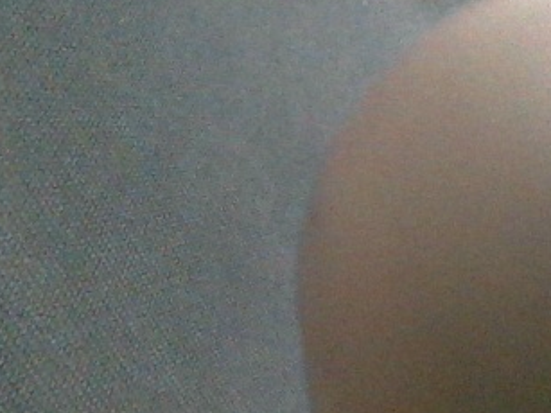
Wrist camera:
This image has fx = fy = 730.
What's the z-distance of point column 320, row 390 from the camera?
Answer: Close to 2 inches.
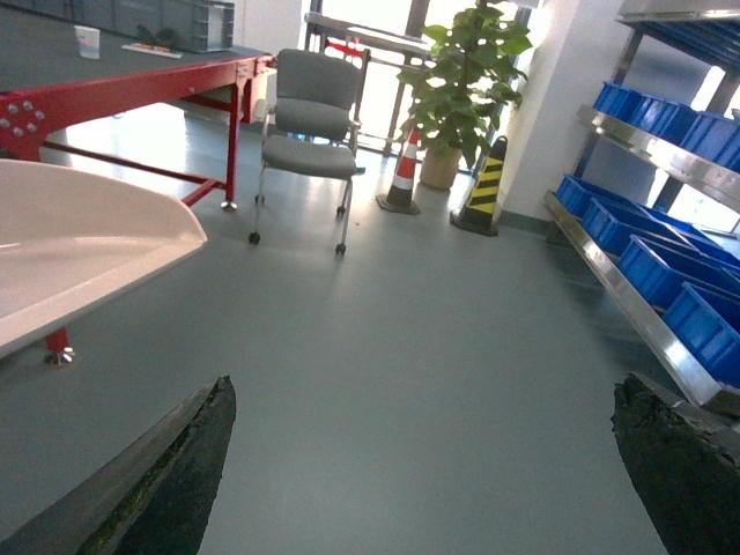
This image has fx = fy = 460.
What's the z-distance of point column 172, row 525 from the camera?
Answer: Close to 3 inches.
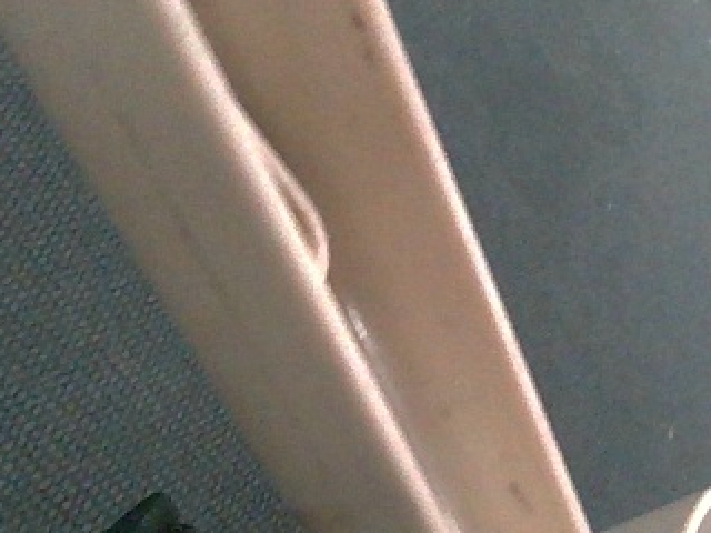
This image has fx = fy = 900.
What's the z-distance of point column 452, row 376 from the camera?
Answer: Close to 4 inches.
